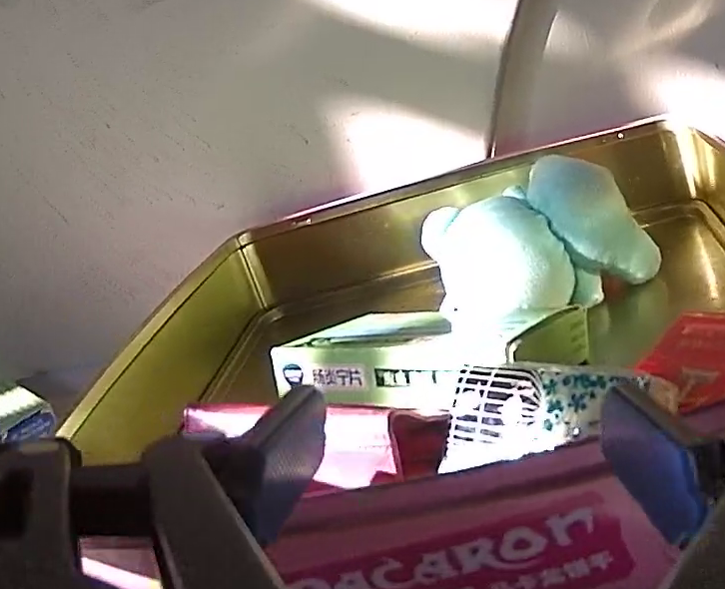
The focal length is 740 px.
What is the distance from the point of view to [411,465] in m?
0.252

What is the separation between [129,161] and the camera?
50.0 cm

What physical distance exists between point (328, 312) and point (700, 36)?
301 millimetres

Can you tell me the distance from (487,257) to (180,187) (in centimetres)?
24.4

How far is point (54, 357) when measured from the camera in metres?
0.580

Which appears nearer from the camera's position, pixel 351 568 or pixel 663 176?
pixel 351 568

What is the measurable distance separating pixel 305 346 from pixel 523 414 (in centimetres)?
12.8

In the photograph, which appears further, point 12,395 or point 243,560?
point 12,395

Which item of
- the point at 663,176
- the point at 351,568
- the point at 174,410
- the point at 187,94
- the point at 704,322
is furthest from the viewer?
the point at 187,94

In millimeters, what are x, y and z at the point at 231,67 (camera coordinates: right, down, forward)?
(-88, -145, 464)

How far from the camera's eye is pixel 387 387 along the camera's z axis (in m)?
0.303

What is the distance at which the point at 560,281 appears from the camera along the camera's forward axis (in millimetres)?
356

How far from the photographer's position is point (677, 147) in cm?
41.3

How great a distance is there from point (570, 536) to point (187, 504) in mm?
129

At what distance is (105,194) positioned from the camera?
0.513 metres

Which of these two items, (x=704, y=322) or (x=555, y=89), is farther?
(x=555, y=89)

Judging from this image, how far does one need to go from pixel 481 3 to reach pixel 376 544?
34.9 cm

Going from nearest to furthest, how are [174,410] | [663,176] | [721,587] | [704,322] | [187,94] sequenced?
[721,587] → [704,322] → [174,410] → [663,176] → [187,94]

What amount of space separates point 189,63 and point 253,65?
44mm

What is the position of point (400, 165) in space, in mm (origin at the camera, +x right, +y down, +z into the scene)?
(25, -84, 480)

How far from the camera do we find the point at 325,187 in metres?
0.492

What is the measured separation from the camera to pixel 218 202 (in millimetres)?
506

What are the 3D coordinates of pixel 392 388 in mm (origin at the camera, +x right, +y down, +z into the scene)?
(12, 38, 302)
